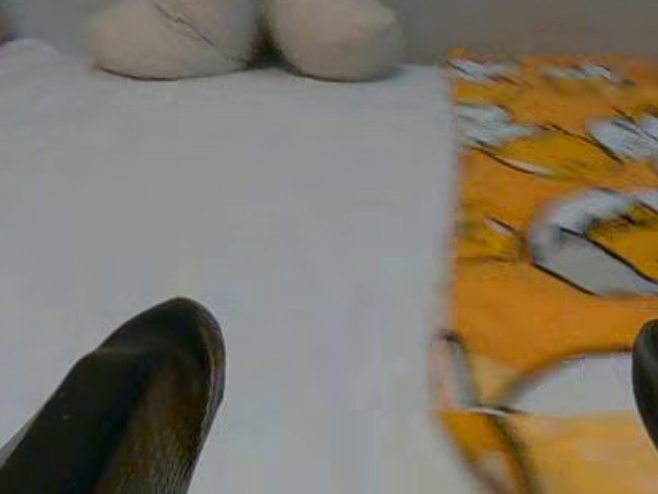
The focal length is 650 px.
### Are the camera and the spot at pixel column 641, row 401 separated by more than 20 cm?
No.

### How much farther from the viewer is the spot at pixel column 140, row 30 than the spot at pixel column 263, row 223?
Roughly 43.7 cm.

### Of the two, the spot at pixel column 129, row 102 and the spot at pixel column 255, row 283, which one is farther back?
The spot at pixel column 129, row 102.

